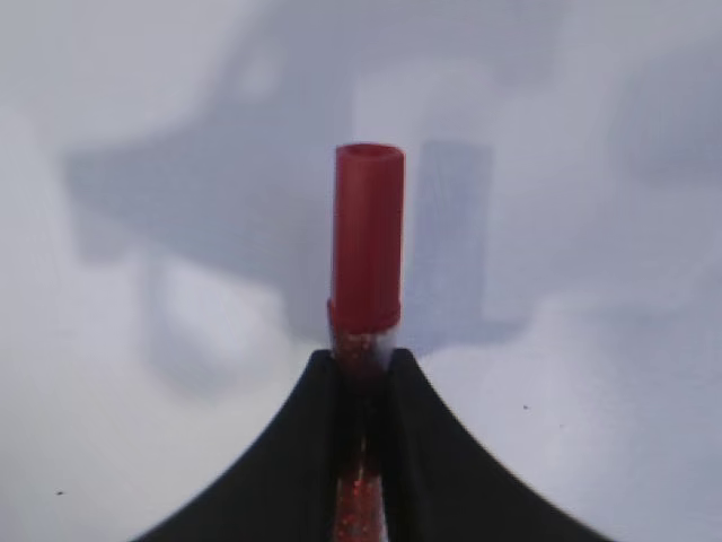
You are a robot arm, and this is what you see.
I'm trying to figure out if the spot at column 53, row 377 or the glue at pixel column 368, row 242 is closer to the camera. Which? Reply in plain English. Answer: Going with the glue at pixel column 368, row 242.
Find the distance between the spot at column 595, row 29 and the camera. Reply in plain English. Answer: 11.1 cm.
Would you say the spot at column 317, row 220 lies more than 30 cm from where the camera is? Yes or no? Answer: no
How much distance lies between the glue at pixel column 368, row 242 and the spot at column 307, row 260, point to point? Reply in plain English. Answer: I'd say 3.9 cm.
How far from the camera would you say the spot at column 307, row 260 is? Reply in plain English. Answer: I'd estimate 13.3 cm.
What is the depth value of the spot at column 417, row 123? Reply in plain English. Answer: Its depth is about 11.9 cm.
Report the depth value at the spot at column 674, row 447. Reply in plain English. Answer: Close to 15.2 cm.
